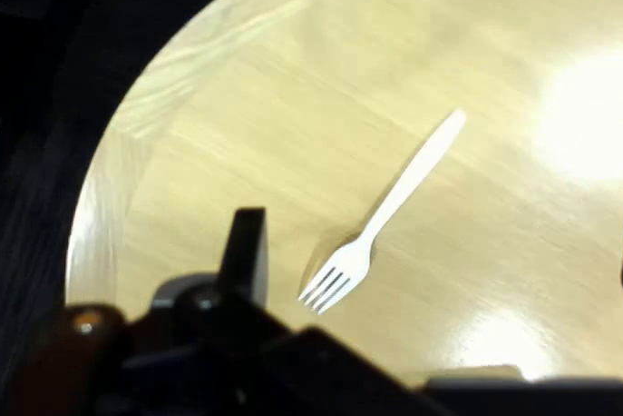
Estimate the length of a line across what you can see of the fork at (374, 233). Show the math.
Real span ~ 15.4 cm
Edges: (311, 309), (463, 127)
Span in the image = sqrt((463 - 311)**2 + (309 - 127)**2) = 237 px
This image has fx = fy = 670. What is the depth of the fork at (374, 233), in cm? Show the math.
Distance from the camera = focal length * real span / span in the image = 670 * 15.4 / 237 = 43.5 cm
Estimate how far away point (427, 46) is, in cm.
42.2
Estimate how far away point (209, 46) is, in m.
0.407
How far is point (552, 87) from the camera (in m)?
0.434
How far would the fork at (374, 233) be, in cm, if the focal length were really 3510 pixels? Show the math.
Distance from the camera = focal length * real span / span in the image = 3510 * 15.4 / 237 = 228.1 cm
